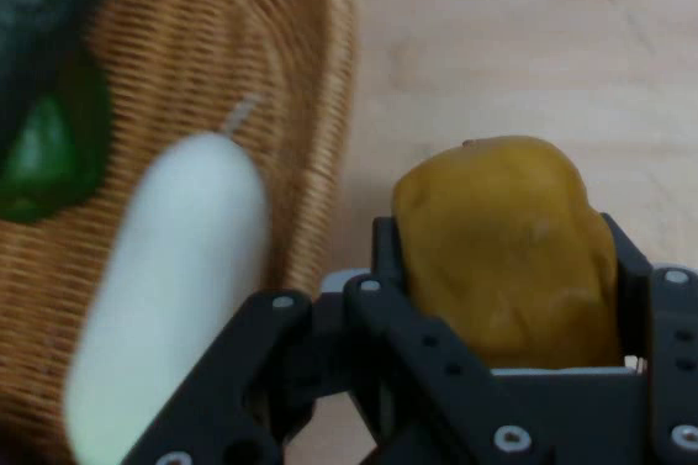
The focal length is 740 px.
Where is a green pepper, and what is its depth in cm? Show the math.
Location: (52, 169)
Edge pixels: (12, 221), (108, 88)
Apparent size = √((108 - 12)² + (221 - 88)²) = 164 px
Real size ≈ 7.0 cm
Distance from the camera = focal length · real size / apparent size = 740 · 7.0 / 164 = 31.6 cm
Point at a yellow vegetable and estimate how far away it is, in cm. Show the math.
Location: (509, 252)
Edge pixels: (404, 260), (613, 247)
Apparent size = √((613 - 404)² + (260 - 247)²) = 209 px
Real size ≈ 4.4 cm
Distance from the camera = focal length · real size / apparent size = 740 · 4.4 / 209 = 15.6 cm
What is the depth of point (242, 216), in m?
0.276
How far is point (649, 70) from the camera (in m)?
0.311
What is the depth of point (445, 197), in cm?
16.5
